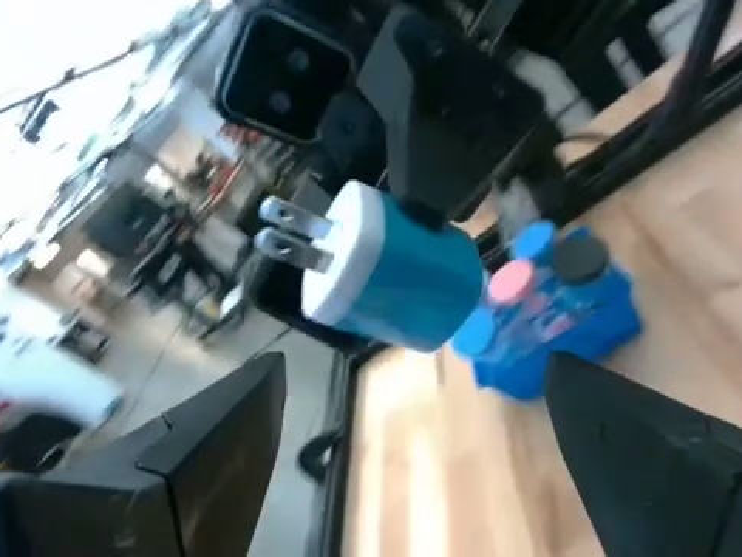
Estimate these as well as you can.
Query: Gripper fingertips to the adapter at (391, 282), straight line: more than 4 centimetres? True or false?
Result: False
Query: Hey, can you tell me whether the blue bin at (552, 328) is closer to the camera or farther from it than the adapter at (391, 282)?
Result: farther
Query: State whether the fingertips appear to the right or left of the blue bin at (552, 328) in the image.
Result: left
